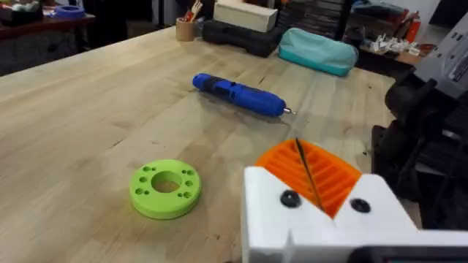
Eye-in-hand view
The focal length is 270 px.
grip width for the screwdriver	4.5 cm
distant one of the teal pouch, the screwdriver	the teal pouch
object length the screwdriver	22.5 cm
